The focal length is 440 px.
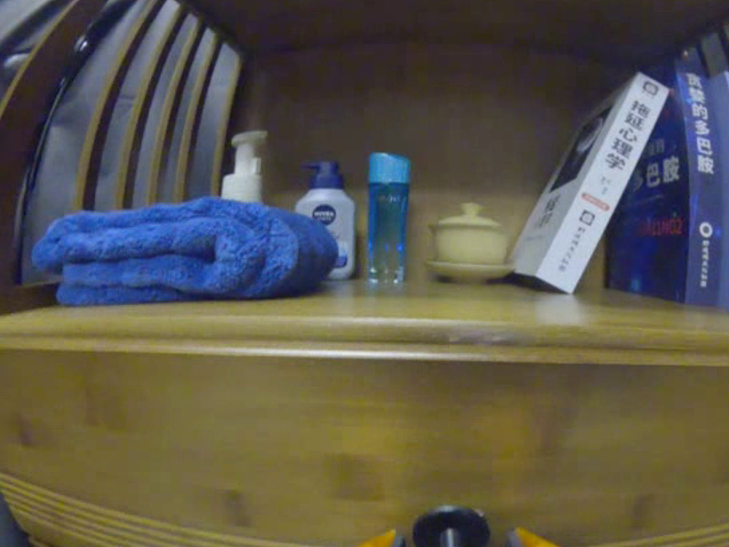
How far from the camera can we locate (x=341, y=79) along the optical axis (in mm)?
522

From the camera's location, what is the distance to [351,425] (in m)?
0.134

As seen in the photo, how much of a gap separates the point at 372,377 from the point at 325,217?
0.320m

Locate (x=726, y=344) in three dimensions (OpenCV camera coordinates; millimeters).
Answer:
(137, 23, 124)

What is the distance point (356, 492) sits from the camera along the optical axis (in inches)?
5.17

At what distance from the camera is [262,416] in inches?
5.42

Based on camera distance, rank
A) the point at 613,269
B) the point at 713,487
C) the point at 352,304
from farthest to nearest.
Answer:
the point at 613,269, the point at 352,304, the point at 713,487

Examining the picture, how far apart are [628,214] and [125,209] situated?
0.469 m

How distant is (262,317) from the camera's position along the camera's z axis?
154mm

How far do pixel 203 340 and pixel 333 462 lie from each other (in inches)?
2.69

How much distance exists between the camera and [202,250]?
21.7 centimetres

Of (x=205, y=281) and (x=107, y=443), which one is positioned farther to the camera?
(x=205, y=281)

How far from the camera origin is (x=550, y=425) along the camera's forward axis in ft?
0.411

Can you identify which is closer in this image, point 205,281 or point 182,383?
point 182,383

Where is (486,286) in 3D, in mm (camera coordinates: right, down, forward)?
(101, 11, 358)

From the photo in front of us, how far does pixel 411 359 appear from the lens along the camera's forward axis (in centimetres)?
13.4

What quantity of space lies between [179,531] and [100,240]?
17.9cm

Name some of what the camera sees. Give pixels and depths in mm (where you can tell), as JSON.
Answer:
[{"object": "pump bottle", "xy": [245, 170], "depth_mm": 453}, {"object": "folded blue towel", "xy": [182, 252], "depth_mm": 217}, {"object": "countertop", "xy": [450, 321], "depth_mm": 144}, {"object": "blue bottle", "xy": [387, 217], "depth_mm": 416}, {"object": "white bottle", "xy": [328, 214]}]
